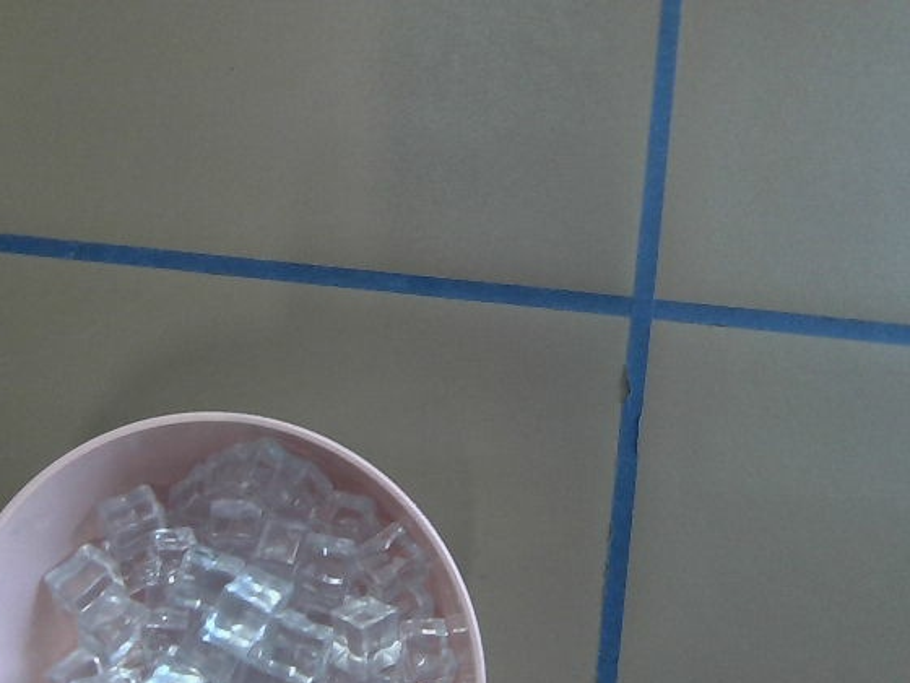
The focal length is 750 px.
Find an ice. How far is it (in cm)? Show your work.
Pixel: (88, 573)
Opposite edges: (69, 557), (96, 597)
Size in the image = sqrt((96 - 69)^2 + (597 - 557)^2) = 48 px
True size: about 2.2 cm
Distance = focal length * true size / size in the image = 750 * 2.2 / 48 = 34.4 cm
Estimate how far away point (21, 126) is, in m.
0.396
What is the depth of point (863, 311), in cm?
36.4
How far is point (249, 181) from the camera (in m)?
0.386
